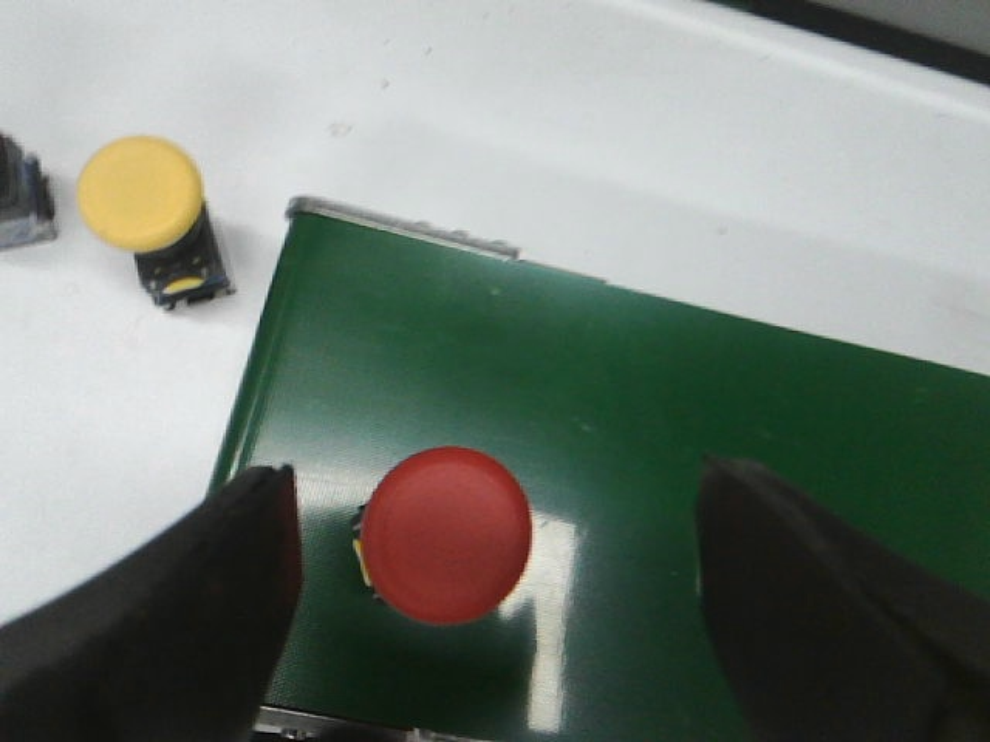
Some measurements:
> In this picture, how far from the camera is the red button at (x=444, y=526) in inches? Round it. Return JSON.
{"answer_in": 6}
> Across, is the red button at (x=444, y=526) bigger than 2 in? Return JSON.
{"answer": false}
> How far from the camera would you say the yellow button at (x=139, y=192) is in inches? Round it. Return JSON.
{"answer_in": 10}
> Check whether the width of the yellow button at (x=139, y=192) is under 0.77 in. Return JSON.
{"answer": false}
